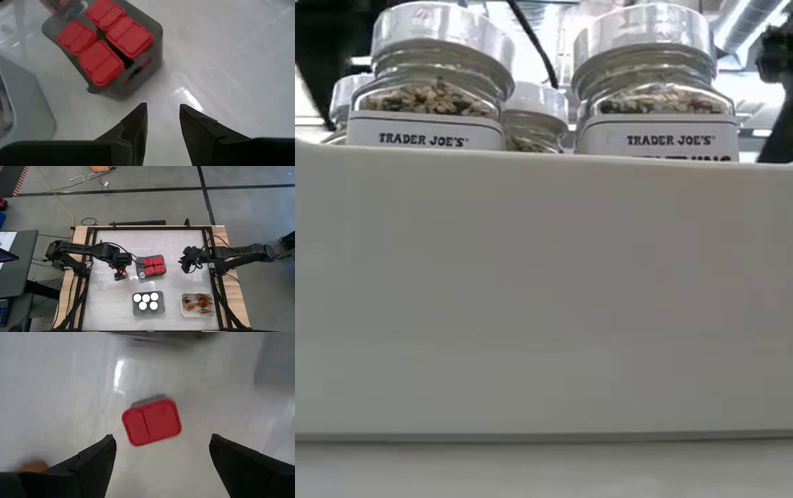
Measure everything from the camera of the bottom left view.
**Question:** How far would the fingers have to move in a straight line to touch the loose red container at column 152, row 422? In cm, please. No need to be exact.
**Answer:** 7

